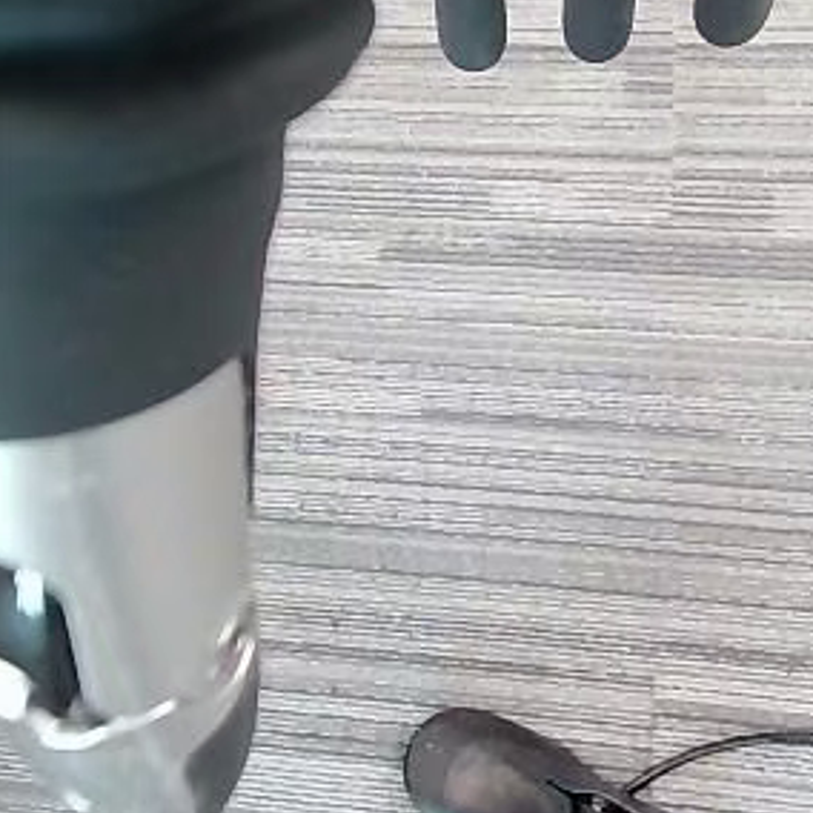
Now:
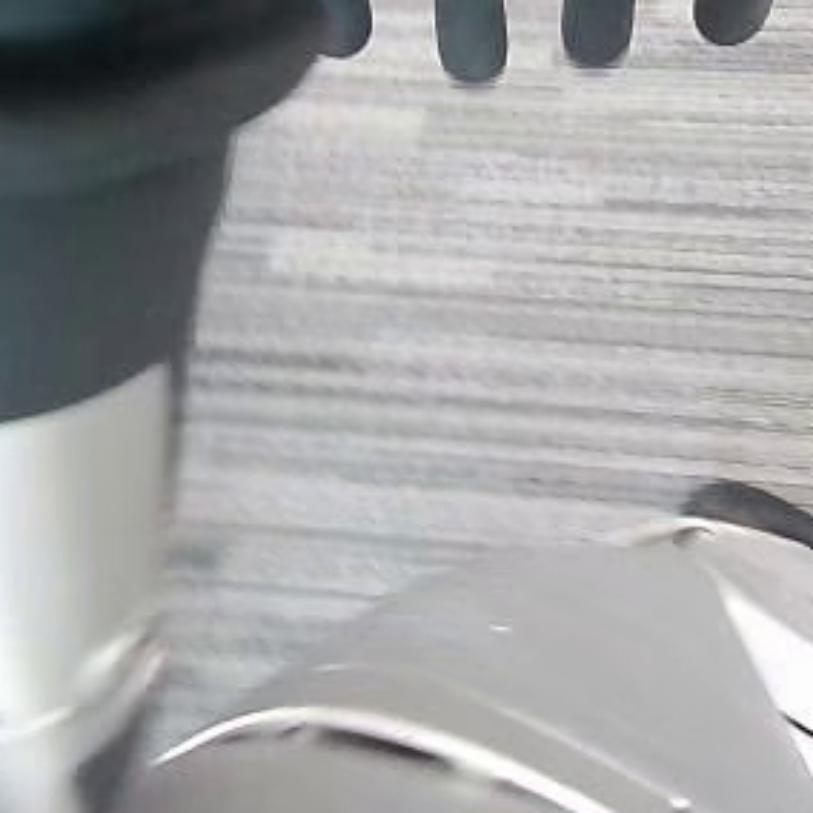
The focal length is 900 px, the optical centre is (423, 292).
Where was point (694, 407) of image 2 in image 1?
[499, 646]
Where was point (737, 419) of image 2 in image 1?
[538, 664]
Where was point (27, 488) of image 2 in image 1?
on the gripper
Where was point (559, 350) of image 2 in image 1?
[364, 578]
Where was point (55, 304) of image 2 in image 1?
on the gripper
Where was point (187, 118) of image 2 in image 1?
on the gripper
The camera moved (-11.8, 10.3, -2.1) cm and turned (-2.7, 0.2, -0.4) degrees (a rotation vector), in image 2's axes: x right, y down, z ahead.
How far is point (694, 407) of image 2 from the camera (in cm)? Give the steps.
In image 1: (499, 646)
Lens distortion: small
With the camera's turn undone = (499, 646) rotated by (2.7, -0.2, 0.4) degrees = (492, 598)
Shift in x = 492 − 694 = -202 px
Pixels from centre = 492 − 423 = 69 px
Depth = (focal length × move right − pixels from centre × move ahead) / shift = (900 × (-11.8) − 69 × (-2.1)) / (-202) = (-10620 − (-144.9)) / (-202) = -10475.1 / (-202) = 51.9 cm
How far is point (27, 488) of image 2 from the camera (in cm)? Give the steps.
In image 1: it moves with the camera, so can't triangulate
Estimated depth ≈ 6.6 cm
